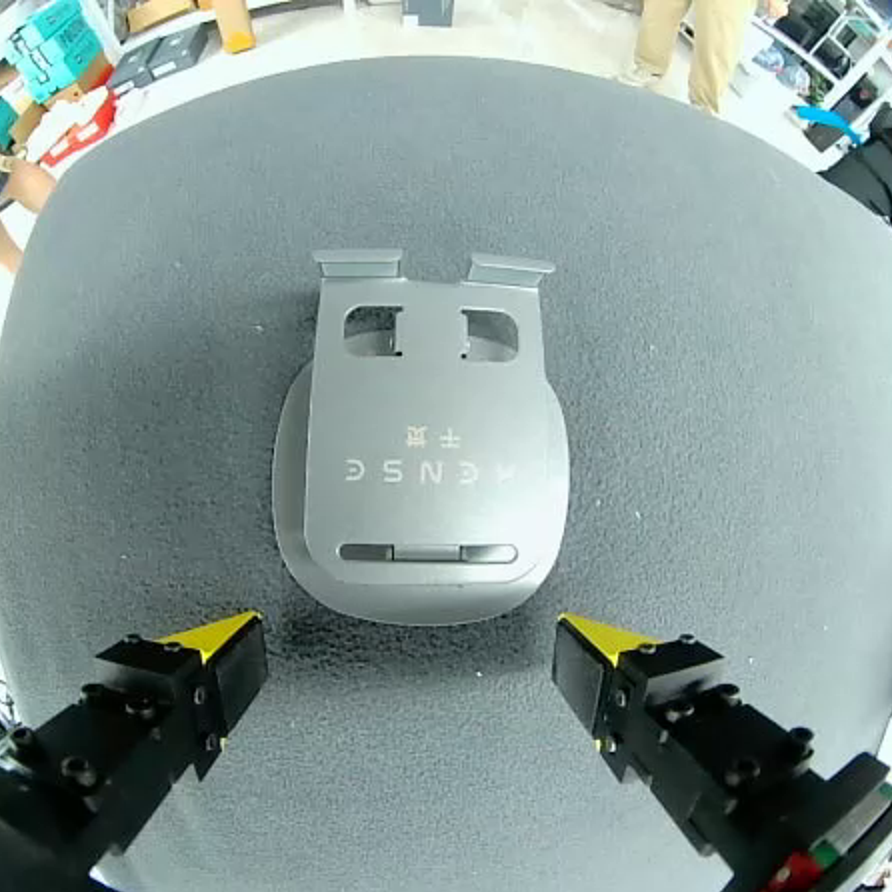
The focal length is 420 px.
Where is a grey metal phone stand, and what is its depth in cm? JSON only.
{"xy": [413, 471], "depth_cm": 9.8}
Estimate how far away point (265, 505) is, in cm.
11.6
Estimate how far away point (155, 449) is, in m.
0.116
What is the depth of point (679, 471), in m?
0.120
